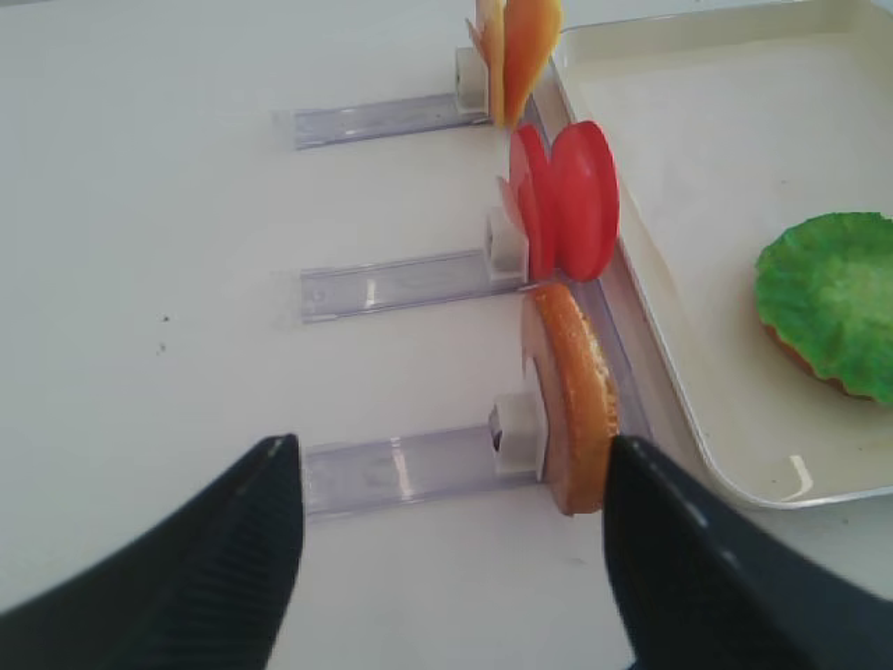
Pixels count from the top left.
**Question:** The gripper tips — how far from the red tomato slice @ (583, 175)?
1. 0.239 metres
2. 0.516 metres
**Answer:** 1. 0.239 metres

